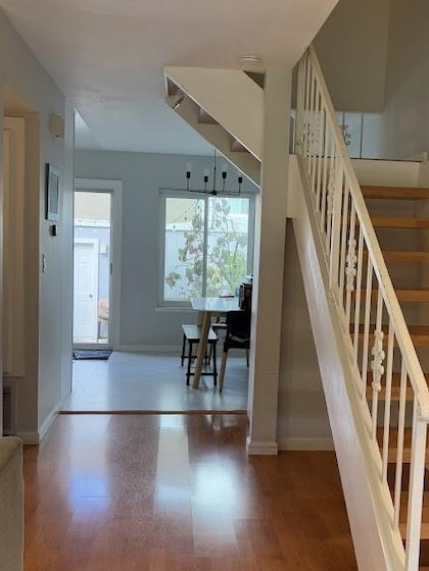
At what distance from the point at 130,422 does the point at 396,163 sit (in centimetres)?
263

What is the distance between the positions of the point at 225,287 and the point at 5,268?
4.50 metres

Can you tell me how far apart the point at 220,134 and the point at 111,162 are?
3583mm

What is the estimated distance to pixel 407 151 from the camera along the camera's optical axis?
4364 millimetres

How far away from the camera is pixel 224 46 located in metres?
3.44

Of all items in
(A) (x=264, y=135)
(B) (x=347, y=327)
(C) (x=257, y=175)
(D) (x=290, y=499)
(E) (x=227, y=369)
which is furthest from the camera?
(E) (x=227, y=369)

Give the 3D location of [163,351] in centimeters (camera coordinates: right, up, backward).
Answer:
(-64, -84, -798)

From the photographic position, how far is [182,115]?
4603 millimetres

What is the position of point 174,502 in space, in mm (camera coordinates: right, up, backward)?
(-207, -1117, -3206)

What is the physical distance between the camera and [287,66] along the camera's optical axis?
3808 millimetres

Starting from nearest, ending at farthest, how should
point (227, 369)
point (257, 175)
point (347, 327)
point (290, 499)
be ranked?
point (347, 327), point (290, 499), point (257, 175), point (227, 369)

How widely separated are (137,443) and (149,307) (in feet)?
12.9

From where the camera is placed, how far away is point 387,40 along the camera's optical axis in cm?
486

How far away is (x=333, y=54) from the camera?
4963 millimetres

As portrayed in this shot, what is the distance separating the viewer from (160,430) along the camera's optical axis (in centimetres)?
447

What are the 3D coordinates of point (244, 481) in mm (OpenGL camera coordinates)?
(172, -1120, -3534)

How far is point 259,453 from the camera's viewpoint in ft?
13.2

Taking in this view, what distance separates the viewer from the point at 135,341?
26.3 ft

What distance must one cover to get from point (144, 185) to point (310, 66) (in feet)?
14.9

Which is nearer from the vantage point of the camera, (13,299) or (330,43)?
(13,299)

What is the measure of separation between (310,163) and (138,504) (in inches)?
83.6

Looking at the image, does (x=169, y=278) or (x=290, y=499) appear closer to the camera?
(x=290, y=499)

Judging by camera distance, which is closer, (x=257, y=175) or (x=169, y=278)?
(x=257, y=175)
